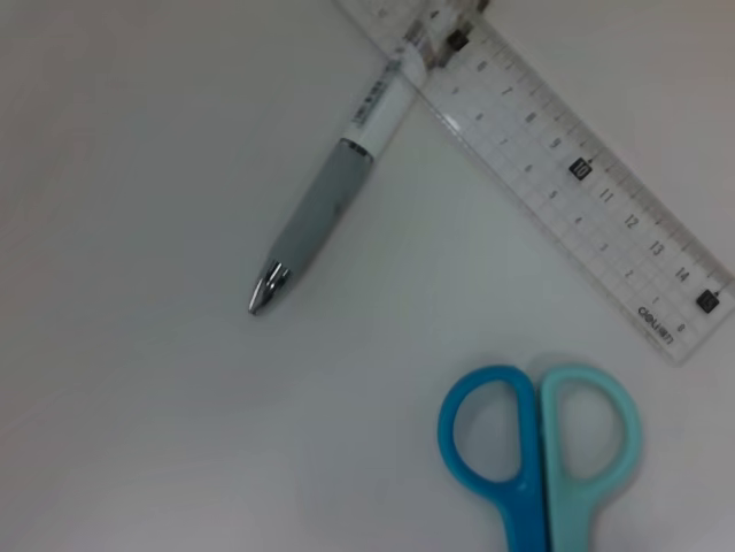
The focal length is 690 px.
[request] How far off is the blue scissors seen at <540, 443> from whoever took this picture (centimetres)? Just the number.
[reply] 18.6
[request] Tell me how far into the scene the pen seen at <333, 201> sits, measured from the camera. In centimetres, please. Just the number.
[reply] 19.5
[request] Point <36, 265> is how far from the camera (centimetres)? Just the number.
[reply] 20.4
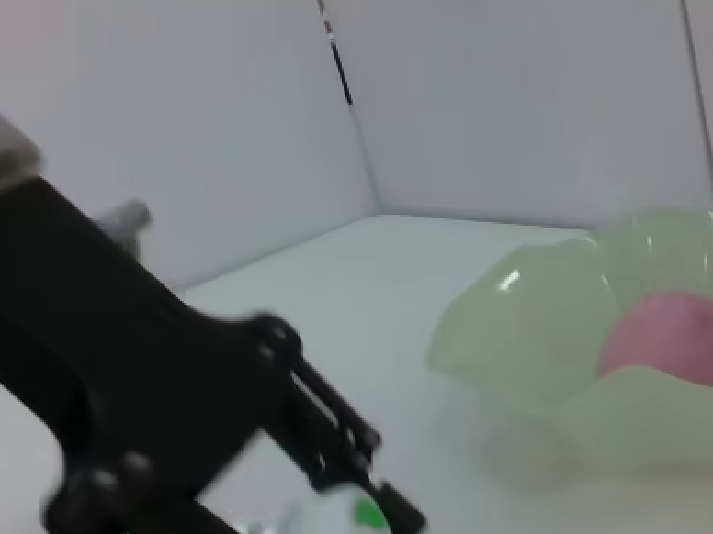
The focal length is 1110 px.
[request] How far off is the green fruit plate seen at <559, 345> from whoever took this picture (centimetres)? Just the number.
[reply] 51.4
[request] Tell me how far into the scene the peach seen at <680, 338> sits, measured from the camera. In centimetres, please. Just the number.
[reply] 43.2
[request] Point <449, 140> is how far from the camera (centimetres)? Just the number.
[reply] 88.3
